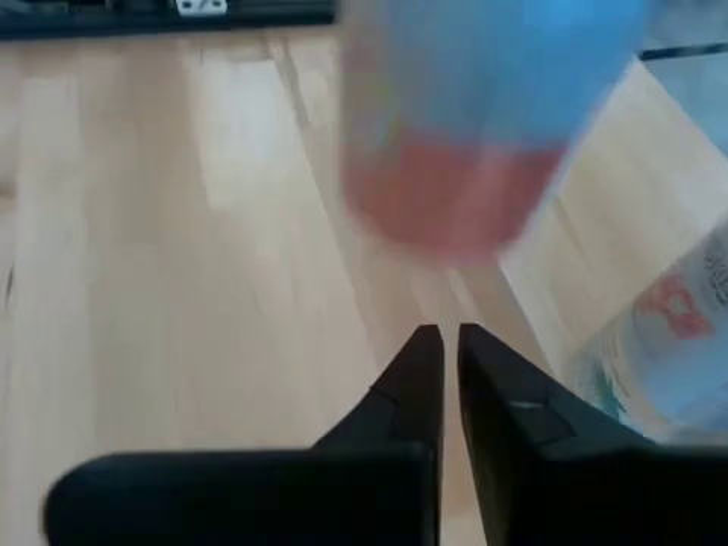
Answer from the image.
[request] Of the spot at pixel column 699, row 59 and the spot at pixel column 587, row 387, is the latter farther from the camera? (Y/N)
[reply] N
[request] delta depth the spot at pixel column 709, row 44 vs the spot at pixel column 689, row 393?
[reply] Relative to the camera, the spot at pixel column 709, row 44 is deeper than the spot at pixel column 689, row 393 by 196.1 cm.
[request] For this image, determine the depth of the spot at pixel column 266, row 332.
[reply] In camera coordinates, the spot at pixel column 266, row 332 has a depth of 37.1 cm.
